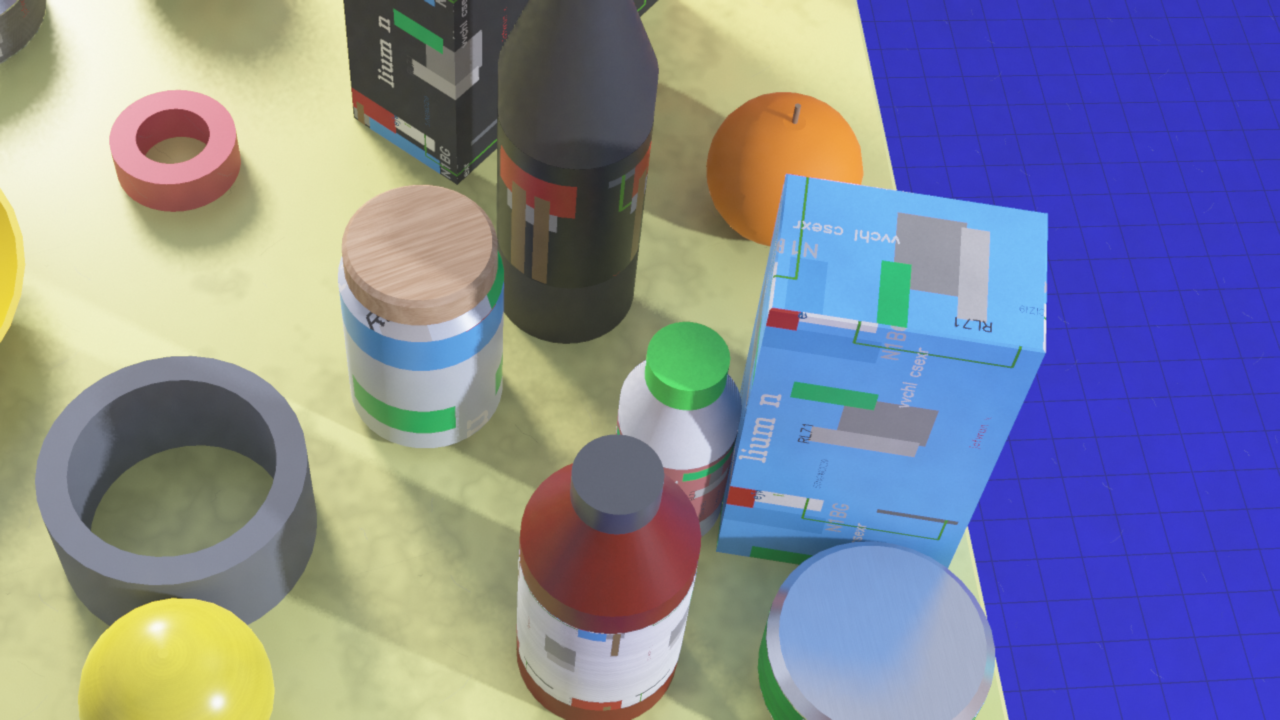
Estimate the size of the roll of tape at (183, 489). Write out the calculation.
Actual span ~ 9.9 cm
Endpoints: (36, 491), (312, 489)
Apparent span = sqrt((312 - 36)**2 + (491 - 489)**2) = 276 px
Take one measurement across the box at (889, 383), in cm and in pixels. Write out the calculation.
Actual span ~ 9.4 cm
Endpoints: (747, 361), (1021, 405)
Apparent span = sqrt((1021 - 747)**2 + (405 - 361)**2) = 278 px
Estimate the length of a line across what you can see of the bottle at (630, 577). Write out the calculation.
Actual span ~ 6.0 cm
Endpoints: (518, 574), (694, 580)
Apparent span = sqrt((694 - 518)**2 + (580 - 574)**2) = 176 px
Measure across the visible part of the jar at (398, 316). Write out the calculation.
Actual span ~ 6.0 cm
Endpoints: (342, 316), (502, 316)
Apparent span = 502 - 342 = 160 px
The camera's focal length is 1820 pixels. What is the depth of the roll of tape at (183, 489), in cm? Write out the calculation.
Distance from the camera = focal length * actual span / apparent span = 1820 * 9.9 / 276 = 65.3 cm
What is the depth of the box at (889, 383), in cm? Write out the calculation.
Distance from the camera = focal length * actual span / apparent span = 1820 * 9.4 / 278 = 61.5 cm
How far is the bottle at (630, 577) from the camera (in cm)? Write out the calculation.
Distance from the camera = focal length * actual span / apparent span = 1820 * 6.0 / 176 = 62.0 cm
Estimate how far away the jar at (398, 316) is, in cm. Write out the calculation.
Distance from the camera = focal length * actual span / apparent span = 1820 * 6.0 / 160 = 68.2 cm
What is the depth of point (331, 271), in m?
0.786
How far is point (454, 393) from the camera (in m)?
0.705
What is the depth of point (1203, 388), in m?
1.687
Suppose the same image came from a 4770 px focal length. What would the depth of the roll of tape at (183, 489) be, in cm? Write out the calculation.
Distance from the camera = focal length * actual span / apparent span = 4770 * 9.9 / 276 = 171.1 cm
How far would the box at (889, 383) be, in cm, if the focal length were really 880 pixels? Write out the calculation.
Distance from the camera = focal length * actual span / apparent span = 880 * 9.4 / 278 = 29.8 cm
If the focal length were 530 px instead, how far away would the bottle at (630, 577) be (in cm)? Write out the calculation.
Distance from the camera = focal length * actual span / apparent span = 530 * 6.0 / 176 = 18.1 cm
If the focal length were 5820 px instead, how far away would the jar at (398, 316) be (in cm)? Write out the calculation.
Distance from the camera = focal length * actual span / apparent span = 5820 * 6.0 / 160 = 218.2 cm
